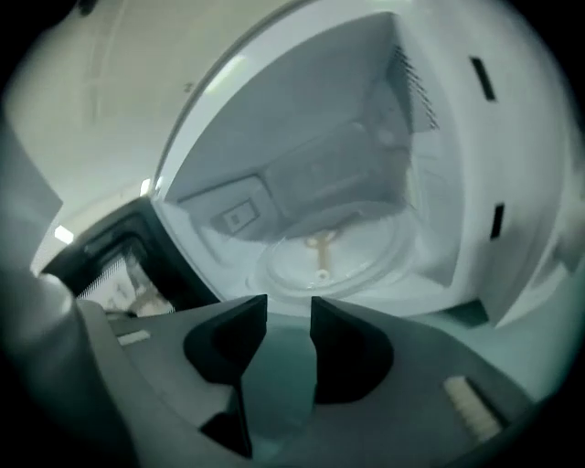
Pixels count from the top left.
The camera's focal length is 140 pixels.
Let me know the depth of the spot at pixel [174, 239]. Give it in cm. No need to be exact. That's 17 centimeters.
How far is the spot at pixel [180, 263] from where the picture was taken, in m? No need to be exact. About 0.18 meters.
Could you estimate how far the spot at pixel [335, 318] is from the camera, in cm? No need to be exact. Estimated at 7 centimeters.
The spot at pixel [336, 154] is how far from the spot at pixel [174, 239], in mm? I'd say 366 millimeters.
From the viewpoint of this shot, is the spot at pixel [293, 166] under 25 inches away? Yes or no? yes
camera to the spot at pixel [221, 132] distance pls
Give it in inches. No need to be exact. About 4 inches from the camera.
